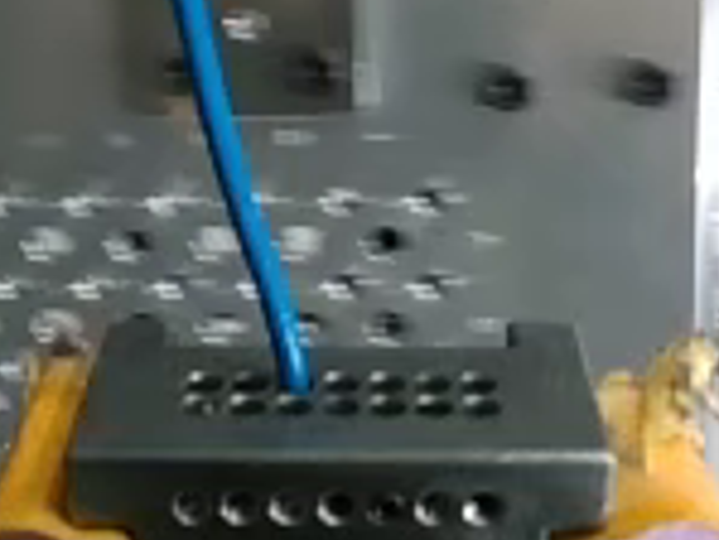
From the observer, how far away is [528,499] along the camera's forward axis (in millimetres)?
114

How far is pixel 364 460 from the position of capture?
0.369 feet

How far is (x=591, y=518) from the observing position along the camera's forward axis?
0.115m

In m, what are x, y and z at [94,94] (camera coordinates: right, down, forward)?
(-0.061, -0.040, 0.331)

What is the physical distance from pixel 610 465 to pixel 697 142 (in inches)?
8.72

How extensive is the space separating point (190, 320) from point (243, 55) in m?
0.065

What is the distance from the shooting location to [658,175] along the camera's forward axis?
1.071 ft

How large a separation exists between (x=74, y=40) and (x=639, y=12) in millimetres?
126

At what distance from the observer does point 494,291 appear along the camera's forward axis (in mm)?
336

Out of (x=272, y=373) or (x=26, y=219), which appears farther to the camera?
(x=26, y=219)

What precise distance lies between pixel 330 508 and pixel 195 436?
0.012 m

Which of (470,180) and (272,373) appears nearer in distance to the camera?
(272,373)

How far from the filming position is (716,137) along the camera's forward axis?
326 mm

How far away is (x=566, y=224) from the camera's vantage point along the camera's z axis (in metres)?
0.330

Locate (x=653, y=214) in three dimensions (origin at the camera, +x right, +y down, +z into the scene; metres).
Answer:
(0.067, -0.012, 0.329)

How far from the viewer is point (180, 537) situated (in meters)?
0.116

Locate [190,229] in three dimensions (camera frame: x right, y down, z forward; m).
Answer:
(-0.039, -0.010, 0.337)

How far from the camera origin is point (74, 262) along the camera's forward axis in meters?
0.340

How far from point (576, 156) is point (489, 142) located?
2.0cm
